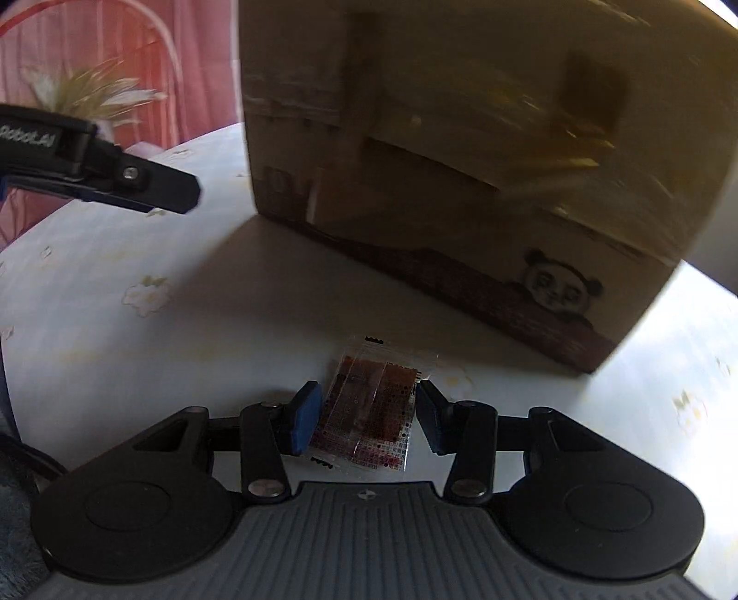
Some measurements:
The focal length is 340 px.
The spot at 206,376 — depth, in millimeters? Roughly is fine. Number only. 165
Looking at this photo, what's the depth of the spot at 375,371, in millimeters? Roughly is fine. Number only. 148
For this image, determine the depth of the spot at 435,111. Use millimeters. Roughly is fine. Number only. 136
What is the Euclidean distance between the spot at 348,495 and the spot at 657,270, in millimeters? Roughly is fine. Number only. 158
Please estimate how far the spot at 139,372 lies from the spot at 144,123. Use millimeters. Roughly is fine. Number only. 419
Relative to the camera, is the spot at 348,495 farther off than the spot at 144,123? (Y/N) N
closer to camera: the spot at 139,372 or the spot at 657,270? spot at 657,270
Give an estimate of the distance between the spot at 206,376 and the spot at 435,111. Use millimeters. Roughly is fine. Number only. 173
